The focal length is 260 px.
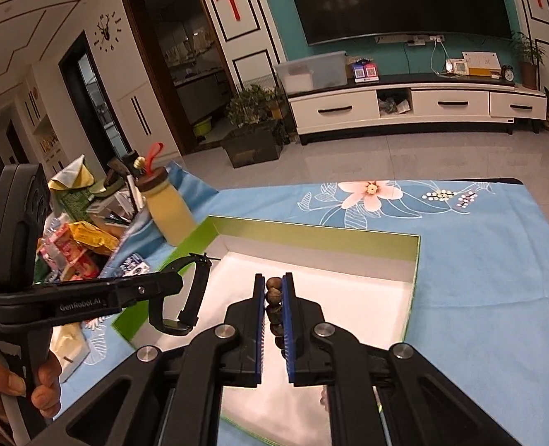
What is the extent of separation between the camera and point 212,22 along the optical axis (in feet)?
5.15

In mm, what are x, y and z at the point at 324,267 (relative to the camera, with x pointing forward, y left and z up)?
(301, -60, -53)

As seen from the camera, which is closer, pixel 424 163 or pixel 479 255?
pixel 479 255

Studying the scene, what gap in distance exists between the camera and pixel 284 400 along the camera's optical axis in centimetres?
19.3

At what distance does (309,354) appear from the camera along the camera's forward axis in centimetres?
7.1

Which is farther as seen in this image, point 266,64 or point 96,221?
point 266,64

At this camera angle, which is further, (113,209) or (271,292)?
(113,209)

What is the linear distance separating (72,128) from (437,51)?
4.41m

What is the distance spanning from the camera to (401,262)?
238mm

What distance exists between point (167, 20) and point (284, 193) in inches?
162.98

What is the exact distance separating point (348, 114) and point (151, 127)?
2116 millimetres

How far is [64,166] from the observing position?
2.84 metres

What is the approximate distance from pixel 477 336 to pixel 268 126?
172.6 centimetres

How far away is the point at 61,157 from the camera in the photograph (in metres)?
2.72

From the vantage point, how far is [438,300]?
0.729 feet

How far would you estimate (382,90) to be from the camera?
54.45 inches

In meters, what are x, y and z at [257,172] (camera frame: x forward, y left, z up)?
(1.692, 0.117, 0.341)

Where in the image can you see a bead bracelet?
[272, 299]
